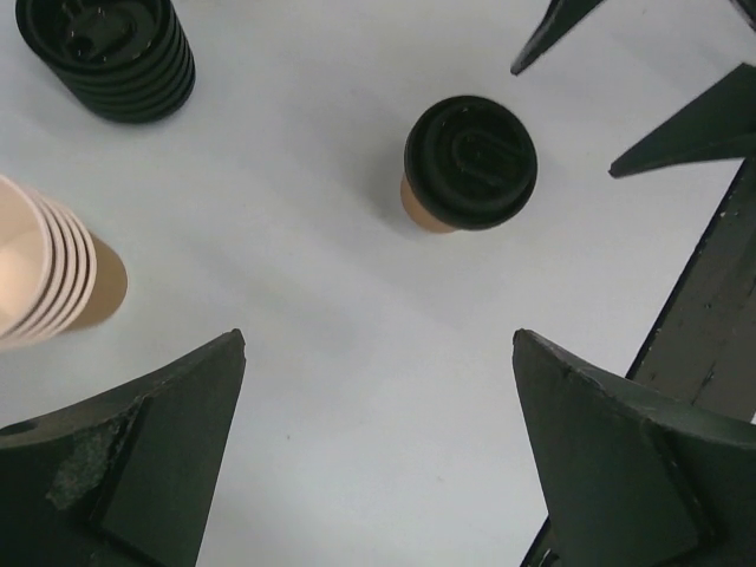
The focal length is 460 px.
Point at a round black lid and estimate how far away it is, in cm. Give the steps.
Location: (470, 164)
Edge pixels: (423, 115), (518, 210)
Size in pixels = sqrt((518 - 423)**2 + (210 - 115)**2) = 134 px
Physical size ~ 8.6 cm
Depth = focal length * physical size / size in pixels = 460 * 8.6 / 134 = 29.5 cm
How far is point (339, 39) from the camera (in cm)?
38.5
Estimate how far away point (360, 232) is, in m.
0.37
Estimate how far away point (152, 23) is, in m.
0.29
